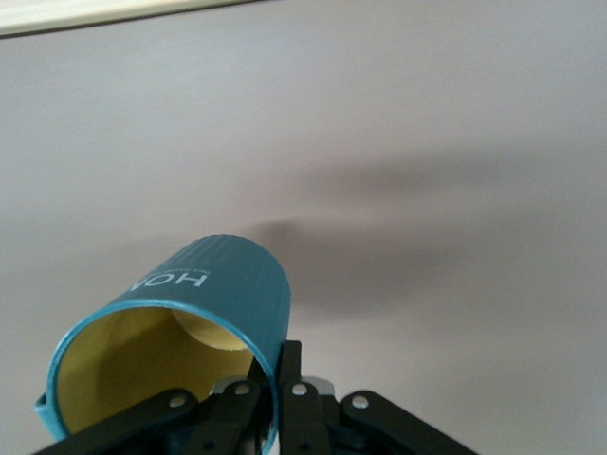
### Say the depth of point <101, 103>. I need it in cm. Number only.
27.9

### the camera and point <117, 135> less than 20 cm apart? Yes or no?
No

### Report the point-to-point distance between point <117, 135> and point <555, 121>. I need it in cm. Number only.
33.7

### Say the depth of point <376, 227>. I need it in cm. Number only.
30.3

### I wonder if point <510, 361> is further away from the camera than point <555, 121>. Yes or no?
Yes

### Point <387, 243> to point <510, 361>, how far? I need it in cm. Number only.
16.8

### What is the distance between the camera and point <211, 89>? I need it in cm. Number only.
27.4

